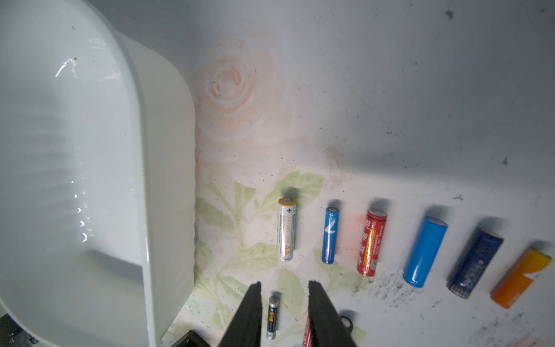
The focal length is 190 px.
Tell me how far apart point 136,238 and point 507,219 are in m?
0.314

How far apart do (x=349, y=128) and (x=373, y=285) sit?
123 mm

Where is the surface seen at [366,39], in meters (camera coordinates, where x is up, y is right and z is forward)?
(0.083, 0.056, 0.124)

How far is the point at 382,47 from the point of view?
0.124 m

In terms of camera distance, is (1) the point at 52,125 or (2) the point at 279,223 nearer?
(2) the point at 279,223

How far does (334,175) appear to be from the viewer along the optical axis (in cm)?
14.9

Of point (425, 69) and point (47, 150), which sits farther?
point (47, 150)

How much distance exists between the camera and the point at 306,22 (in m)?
0.129

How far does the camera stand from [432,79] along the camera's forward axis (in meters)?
0.122

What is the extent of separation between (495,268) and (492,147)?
8.4 cm

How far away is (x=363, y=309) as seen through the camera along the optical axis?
6.77 inches

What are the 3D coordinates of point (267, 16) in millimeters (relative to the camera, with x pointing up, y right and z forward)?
(103, -8, 133)

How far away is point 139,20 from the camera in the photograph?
151mm

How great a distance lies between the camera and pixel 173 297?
155mm

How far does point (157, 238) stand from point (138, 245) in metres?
0.120

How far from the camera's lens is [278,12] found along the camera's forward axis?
0.131 m

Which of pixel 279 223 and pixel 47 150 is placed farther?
pixel 47 150

